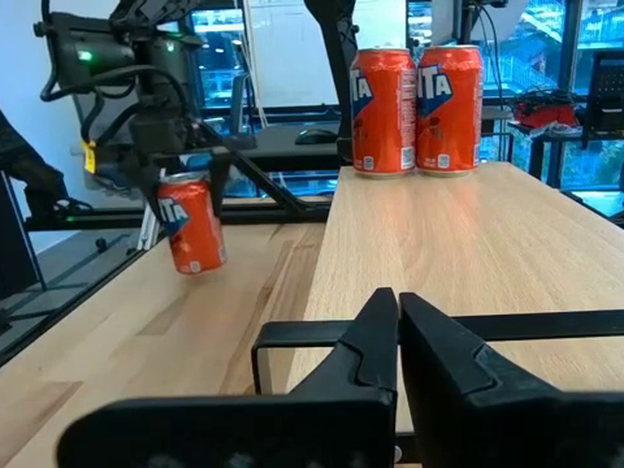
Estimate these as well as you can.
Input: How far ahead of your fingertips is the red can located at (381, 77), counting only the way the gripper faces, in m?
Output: 0.321 meters from the fingertips.
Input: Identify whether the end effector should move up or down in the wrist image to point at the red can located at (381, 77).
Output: In the picture, up.
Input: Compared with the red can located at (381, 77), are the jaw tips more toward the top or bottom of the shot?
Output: The jaw tips are closer to the bottom edge than the red can located at (381, 77).
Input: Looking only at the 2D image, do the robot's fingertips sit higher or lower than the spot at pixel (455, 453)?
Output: In the 2D image, the robot's fingertips appear higher than the spot at pixel (455, 453).
